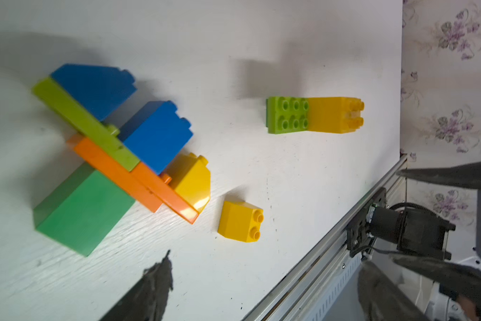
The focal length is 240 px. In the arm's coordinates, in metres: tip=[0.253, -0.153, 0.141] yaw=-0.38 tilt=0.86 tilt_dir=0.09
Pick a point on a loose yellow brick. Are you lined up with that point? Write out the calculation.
Loose yellow brick: at (241, 220)
Spot straight below the gripper: (159, 204)
Gap right in the picture ≈ 0.085 m
Gap up in the picture ≈ -0.043 m
Picture right, in the arm's axes = (cos(yaw), sin(yaw)) = (cos(-0.38), sin(-0.38)) = (0.929, -0.371)
Picture up, in the arm's axes = (-sin(yaw), cos(yaw)) = (0.371, 0.929)
Move = gap right · picture right + gap up · picture up = 0.085 · (0.929, -0.371) + (-0.043) · (0.371, 0.929) = (0.063, -0.071) m
Goal = tip + move = (0.253, -0.153) + (0.063, -0.071) = (0.316, -0.224) m
Distance to move = √(0.063² + (-0.071)²) = 0.095 m
Lined up (within 0.02 m)? 0.095 ≥ 0.02, so no
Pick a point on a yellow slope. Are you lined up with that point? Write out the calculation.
Yellow slope: at (191, 182)
Spot straight below the gripper: (159, 204)
Gap right in the picture ≈ 0.025 m
Gap up in the picture ≈ 0.009 m
Picture right, in the arm's axes = (cos(yaw), sin(yaw)) = (cos(-0.38), sin(-0.38)) = (0.929, -0.371)
Picture up, in the arm's axes = (-sin(yaw), cos(yaw)) = (0.371, 0.929)
Move = gap right · picture right + gap up · picture up = 0.025 · (0.929, -0.371) + 0.009 · (0.371, 0.929) = (0.027, -0.001) m
Goal = tip + move = (0.253, -0.153) + (0.027, -0.001) = (0.280, -0.154) m
Distance to move = √(0.027² + (-0.001)²) = 0.027 m
Lined up (within 0.02 m)? 0.027 ≥ 0.02, so no
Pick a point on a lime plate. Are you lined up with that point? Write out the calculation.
Lime plate: at (287, 113)
Spot straight below the gripper: (159, 204)
Gap right in the picture ≈ 0.109 m
Gap up in the picture ≈ 0.058 m
Picture right, in the arm's axes = (cos(yaw), sin(yaw)) = (cos(-0.38), sin(-0.38)) = (0.929, -0.371)
Picture up, in the arm's axes = (-sin(yaw), cos(yaw)) = (0.371, 0.929)
Move = gap right · picture right + gap up · picture up = 0.109 · (0.929, -0.371) + 0.058 · (0.371, 0.929) = (0.123, 0.013) m
Goal = tip + move = (0.253, -0.153) + (0.123, 0.013) = (0.376, -0.140) m
Distance to move = √(0.123² + 0.013²) = 0.124 m
Lined up (within 0.02 m)? 0.124 ≥ 0.02, so no
